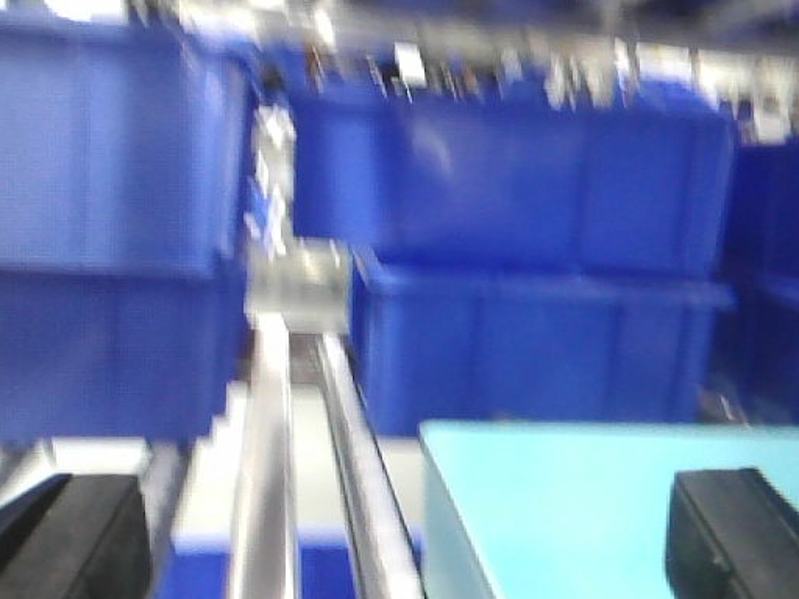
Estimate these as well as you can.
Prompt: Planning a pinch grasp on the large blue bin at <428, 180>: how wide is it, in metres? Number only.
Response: 0.160

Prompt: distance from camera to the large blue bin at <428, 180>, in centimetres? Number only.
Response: 75.0

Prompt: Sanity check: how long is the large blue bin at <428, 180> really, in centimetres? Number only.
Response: 42.3

